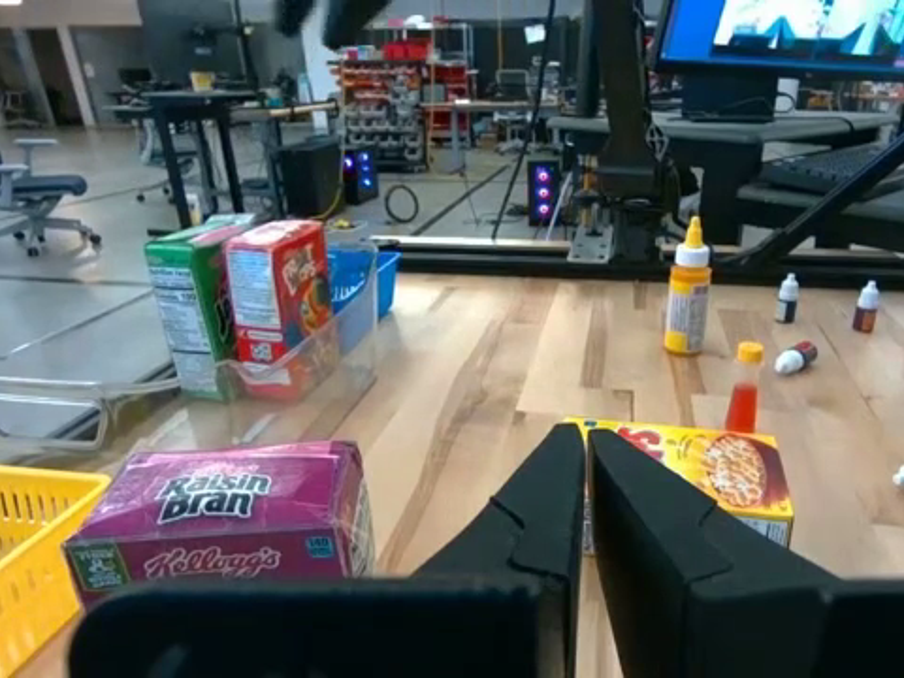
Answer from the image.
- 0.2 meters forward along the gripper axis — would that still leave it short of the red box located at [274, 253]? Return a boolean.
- true
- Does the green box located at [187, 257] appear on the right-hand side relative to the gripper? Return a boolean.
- false
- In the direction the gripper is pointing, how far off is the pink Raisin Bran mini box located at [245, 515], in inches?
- 2.1 inches
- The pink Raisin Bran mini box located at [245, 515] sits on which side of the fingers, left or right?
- left
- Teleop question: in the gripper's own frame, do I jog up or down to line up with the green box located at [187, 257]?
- down
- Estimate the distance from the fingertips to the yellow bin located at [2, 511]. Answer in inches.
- 14.7 inches
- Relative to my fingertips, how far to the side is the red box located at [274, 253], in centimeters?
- 19.8 centimeters left
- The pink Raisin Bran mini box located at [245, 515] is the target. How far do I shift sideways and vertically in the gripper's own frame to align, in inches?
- 3.7 inches left and 2.0 inches down
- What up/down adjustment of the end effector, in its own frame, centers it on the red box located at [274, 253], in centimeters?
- 3.3 centimeters down
